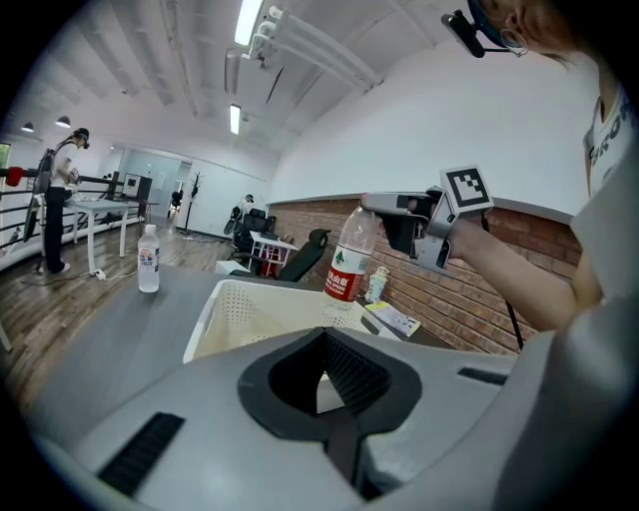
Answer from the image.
Figure out whether pixel <306, 159> or pixel <274, 161> is nearer the camera.
A) pixel <306, 159>
B) pixel <274, 161>
A) pixel <306, 159>
Is it pixel <311, 239> or pixel <230, 252> that's farther from the camera?
A) pixel <230, 252>
B) pixel <311, 239>
A) pixel <230, 252>
Please report the distance between the lens and pixel <227, 250>.
A) 332 cm
B) 208 cm
A) 332 cm
Could you estimate how far pixel <284, 231> is from the camera?
A) 276 cm
B) 190 cm
A) 276 cm
For this image, determine the depth of pixel <225, 248>.
A) 48 cm
B) 92 cm
C) 343 cm
D) 178 cm
C) 343 cm
Taking depth into account, what's the distance between pixel <227, 250> and pixel <274, 161>?
A) 304 cm
B) 182 cm
C) 109 cm
D) 66 cm
A) 304 cm
